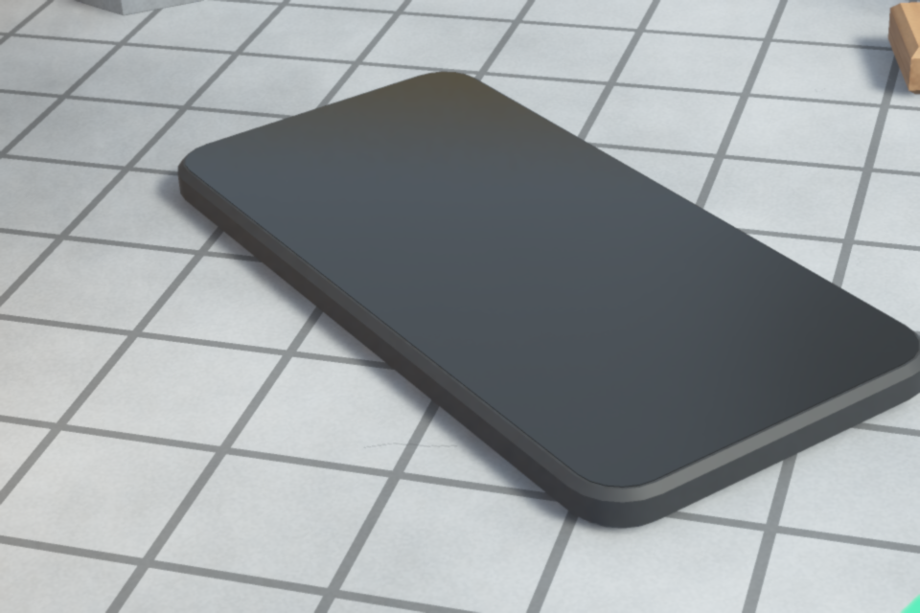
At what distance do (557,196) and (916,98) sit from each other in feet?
0.337

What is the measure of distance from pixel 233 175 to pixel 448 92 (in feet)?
0.193

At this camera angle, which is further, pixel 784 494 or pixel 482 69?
pixel 482 69

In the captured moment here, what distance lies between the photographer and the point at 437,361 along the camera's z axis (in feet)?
1.146

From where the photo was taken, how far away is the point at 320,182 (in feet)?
1.348

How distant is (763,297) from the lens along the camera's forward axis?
362 mm

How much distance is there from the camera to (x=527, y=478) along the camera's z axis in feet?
1.088

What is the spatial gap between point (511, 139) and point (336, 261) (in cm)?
6.1

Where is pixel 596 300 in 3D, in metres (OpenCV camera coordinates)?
(0.026, -0.001, 0.365)

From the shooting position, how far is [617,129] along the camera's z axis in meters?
0.444

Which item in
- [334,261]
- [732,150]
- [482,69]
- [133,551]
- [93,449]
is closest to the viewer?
[133,551]

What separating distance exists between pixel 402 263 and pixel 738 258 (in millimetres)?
65

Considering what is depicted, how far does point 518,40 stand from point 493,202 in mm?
101

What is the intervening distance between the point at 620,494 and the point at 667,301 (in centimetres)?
5.9

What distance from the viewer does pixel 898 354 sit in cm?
34.4

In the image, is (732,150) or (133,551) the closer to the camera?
(133,551)

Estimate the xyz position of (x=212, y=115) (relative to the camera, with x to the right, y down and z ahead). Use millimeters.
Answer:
(-59, -45, 461)

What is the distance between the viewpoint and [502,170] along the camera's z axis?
16.20 inches

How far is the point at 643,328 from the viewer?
1.166 feet

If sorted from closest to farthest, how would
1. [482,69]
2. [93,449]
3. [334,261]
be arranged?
[93,449]
[334,261]
[482,69]

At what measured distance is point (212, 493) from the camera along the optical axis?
33.2cm

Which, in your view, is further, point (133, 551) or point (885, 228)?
point (885, 228)

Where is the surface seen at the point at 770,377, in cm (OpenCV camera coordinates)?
(5.4, 1.2, 33.9)
